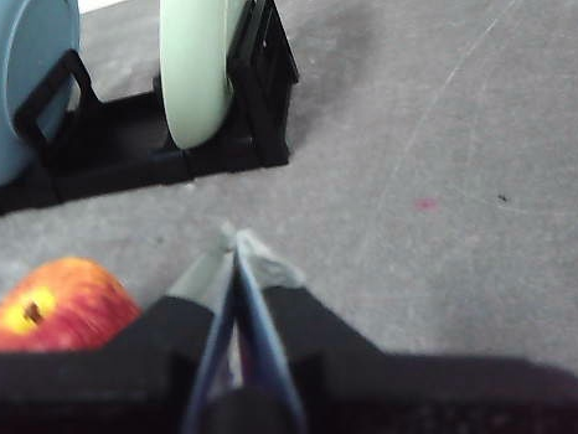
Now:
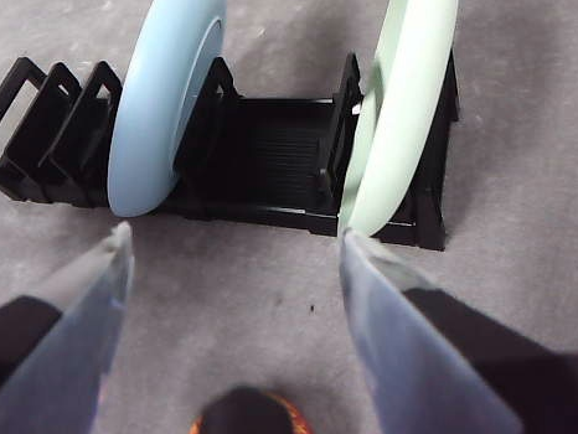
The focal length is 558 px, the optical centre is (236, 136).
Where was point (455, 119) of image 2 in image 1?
[296, 81]
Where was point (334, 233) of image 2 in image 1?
[185, 177]
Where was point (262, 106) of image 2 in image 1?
[121, 105]
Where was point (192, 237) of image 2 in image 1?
[41, 221]
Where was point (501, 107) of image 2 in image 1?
[333, 65]
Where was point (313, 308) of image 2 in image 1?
[161, 239]
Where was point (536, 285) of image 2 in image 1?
[371, 164]
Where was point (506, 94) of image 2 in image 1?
[337, 57]
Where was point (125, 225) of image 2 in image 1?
out of view
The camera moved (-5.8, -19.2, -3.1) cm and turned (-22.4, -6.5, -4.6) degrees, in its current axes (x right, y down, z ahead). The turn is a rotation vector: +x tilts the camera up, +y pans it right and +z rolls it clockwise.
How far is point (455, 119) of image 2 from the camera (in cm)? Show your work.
Match in image 1: (296, 81)
Lens distortion: small
Without the rotation = (296, 81) rotated by (22.4, 6.5, 4.6) degrees = (388, -156)
Disparity in y = -156 - 119 = -275 px
Pixels from centre = -156 - 136 = -292 px
Depth = (focal length × move down - pixels from centre × move ahead) / disparity = (558 × (-19.2) - (-292) × (-3.1)) / (-275) = (-10713.6 - 905.2) / (-275) = -11618.8 / (-275) = 42.3 cm
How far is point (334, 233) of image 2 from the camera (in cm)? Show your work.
Match in image 1: (185, 177)
Lens distortion: small
Without the rotation = (185, 177) rotated by (22.4, 6.5, 4.6) degrees = (254, -49)
Disparity in y = -49 - 233 = -282 px
Pixels from centre = -49 - 136 = -185 px
Depth = (focal length × move down - pixels from centre × move ahead) / disparity = (558 × (-19.2) - (-185) × (-3.1)) / (-282) = (-10713.6 - 573.5) / (-282) = -11287.1 / (-282) = 40.0 cm
